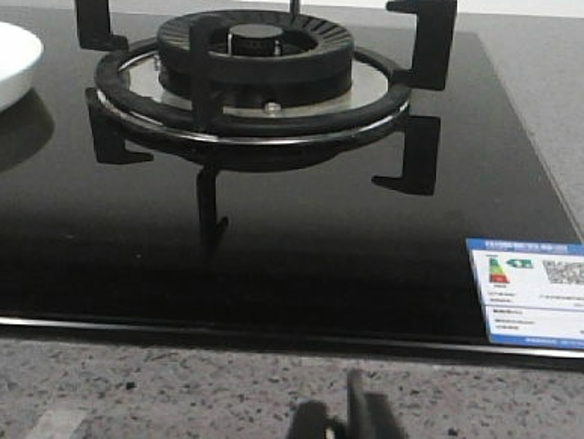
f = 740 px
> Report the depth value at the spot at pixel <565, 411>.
It's about 20.8 cm away.
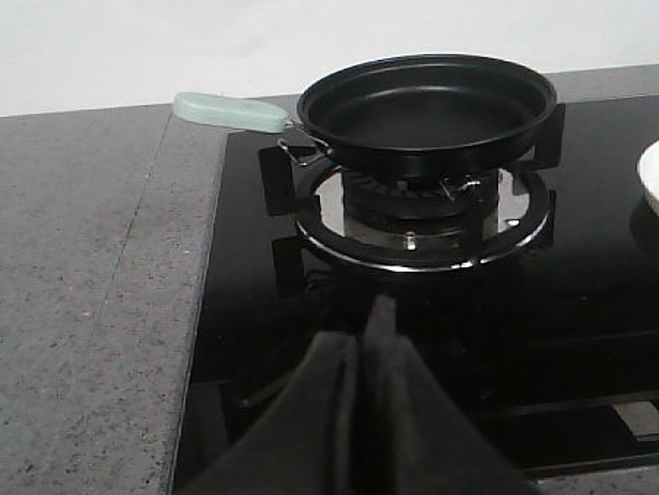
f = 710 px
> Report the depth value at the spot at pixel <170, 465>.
It's about 33.5 cm away.
